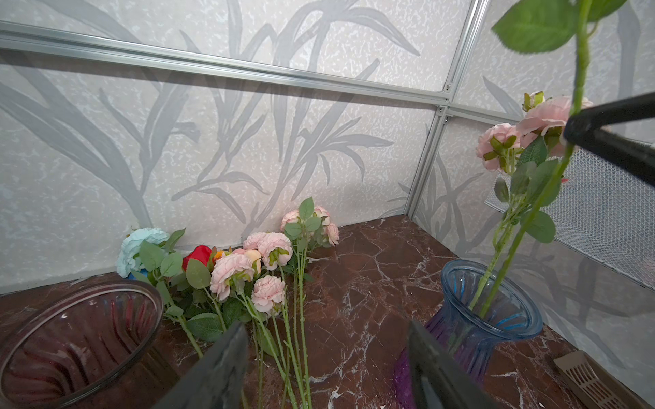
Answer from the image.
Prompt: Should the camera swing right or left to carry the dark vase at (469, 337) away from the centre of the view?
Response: Left

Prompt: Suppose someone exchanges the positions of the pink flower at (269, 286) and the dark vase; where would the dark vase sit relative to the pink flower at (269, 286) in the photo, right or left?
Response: Left

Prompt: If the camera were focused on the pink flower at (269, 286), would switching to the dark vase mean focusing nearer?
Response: Yes

